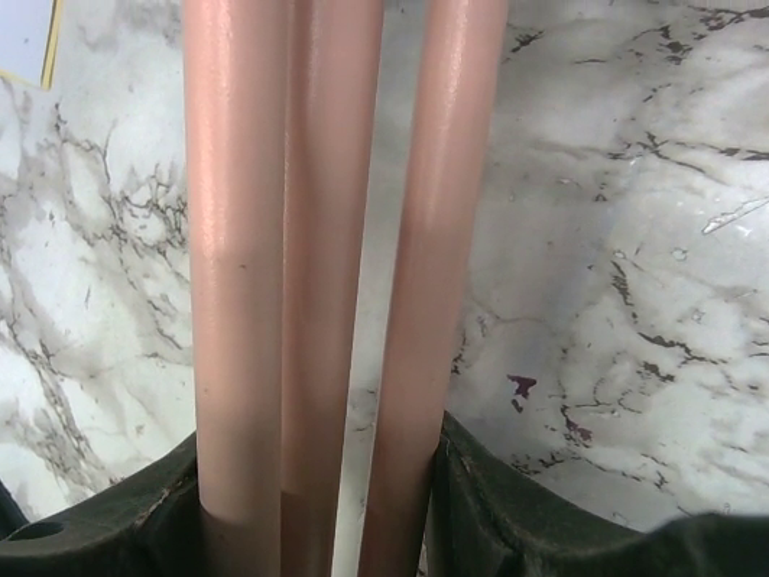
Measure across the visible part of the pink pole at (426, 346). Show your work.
Real span ≈ 1.2 cm
Endpoints: (386, 341), (451, 350)
Apparent span = sqrt((451 - 386)^2 + (350 - 341)^2) = 66 px
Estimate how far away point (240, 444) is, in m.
0.085
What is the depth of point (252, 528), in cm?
9.0
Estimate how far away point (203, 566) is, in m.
0.067
